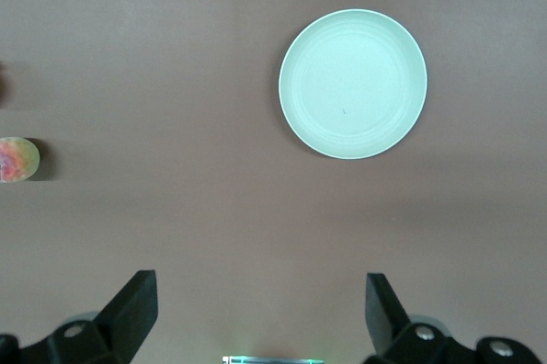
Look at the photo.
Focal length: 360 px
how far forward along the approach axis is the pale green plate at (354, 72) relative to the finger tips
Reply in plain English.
Roughly 0.404 metres ahead of the tips.
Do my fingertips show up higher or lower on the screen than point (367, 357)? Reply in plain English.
The fingertips are higher in the image.
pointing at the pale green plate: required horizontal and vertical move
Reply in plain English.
0.117 metres to the right and 0.136 metres up, then it's aligned.
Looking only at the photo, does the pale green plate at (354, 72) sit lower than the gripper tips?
No.
